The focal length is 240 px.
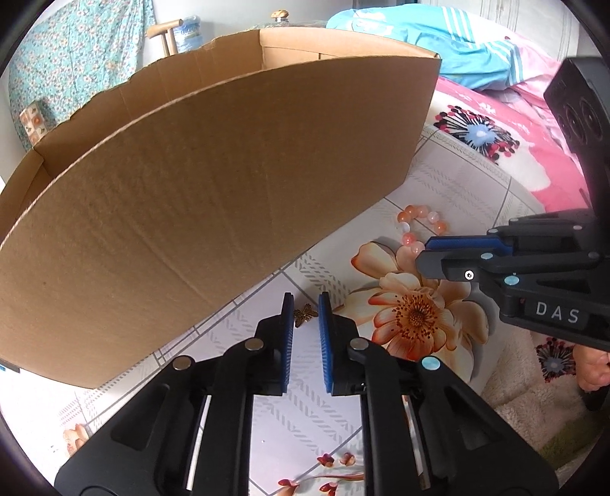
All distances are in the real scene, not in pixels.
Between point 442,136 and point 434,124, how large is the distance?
0.06 m

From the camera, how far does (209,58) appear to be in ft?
0.60

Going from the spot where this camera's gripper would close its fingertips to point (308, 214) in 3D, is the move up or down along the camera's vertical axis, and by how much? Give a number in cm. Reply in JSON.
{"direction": "up", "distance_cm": 4.9}

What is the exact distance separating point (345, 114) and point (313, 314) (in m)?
0.10

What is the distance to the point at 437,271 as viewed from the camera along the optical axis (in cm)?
12.5

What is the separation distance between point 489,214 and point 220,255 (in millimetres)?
208

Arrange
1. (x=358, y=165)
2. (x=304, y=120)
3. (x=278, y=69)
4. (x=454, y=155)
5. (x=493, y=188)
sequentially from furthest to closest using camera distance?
(x=454, y=155) > (x=493, y=188) > (x=358, y=165) > (x=304, y=120) > (x=278, y=69)

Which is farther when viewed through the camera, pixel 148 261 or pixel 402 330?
pixel 402 330

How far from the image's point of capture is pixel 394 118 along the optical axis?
4.14 inches

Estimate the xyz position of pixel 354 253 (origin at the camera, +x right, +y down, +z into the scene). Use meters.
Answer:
(0.031, 0.007, 0.150)

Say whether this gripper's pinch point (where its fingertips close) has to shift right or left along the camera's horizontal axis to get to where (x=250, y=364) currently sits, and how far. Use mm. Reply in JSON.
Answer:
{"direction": "left", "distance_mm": 18}

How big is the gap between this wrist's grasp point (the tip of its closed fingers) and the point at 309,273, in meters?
0.02

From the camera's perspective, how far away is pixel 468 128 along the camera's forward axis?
8.59 inches

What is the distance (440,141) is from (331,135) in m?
0.18

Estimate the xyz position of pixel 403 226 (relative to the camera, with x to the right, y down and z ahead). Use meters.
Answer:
(0.070, -0.012, 0.159)

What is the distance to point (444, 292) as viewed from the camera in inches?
5.18

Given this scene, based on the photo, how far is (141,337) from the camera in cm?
9.2

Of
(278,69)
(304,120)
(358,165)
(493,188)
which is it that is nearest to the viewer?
(278,69)

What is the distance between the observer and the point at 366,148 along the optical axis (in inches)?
4.30

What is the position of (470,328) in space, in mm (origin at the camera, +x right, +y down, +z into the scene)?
(105, 55, 116)

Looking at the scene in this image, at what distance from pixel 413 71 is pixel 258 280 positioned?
0.14m

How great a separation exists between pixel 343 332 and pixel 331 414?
0.174ft

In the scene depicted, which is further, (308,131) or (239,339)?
(239,339)

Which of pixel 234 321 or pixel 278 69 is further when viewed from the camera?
pixel 234 321

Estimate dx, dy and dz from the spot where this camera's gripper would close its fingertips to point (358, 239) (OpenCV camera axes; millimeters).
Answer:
(35, -37, 26)

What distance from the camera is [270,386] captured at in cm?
6.4

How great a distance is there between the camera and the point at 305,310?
0.13 m
